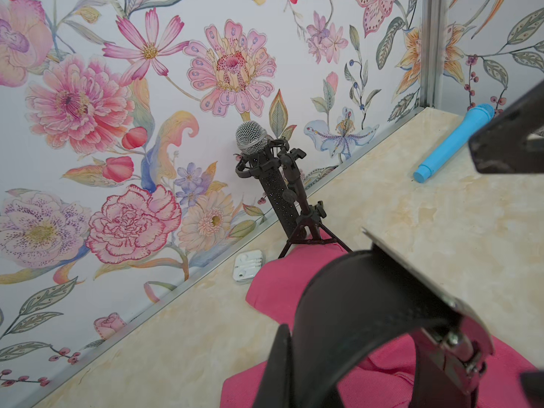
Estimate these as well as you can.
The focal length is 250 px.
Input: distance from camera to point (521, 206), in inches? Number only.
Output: 15
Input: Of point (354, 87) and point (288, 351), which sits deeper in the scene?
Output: point (354, 87)
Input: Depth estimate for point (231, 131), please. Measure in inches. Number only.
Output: 18
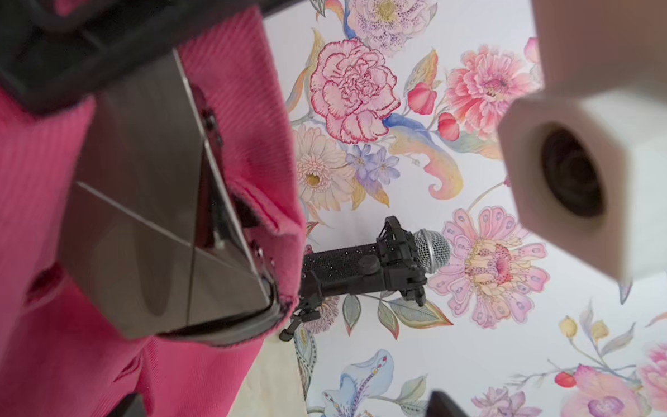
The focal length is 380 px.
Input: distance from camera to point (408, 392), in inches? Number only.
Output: 22
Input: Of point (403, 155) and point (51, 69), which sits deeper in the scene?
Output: point (403, 155)
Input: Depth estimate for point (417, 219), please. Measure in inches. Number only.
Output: 22
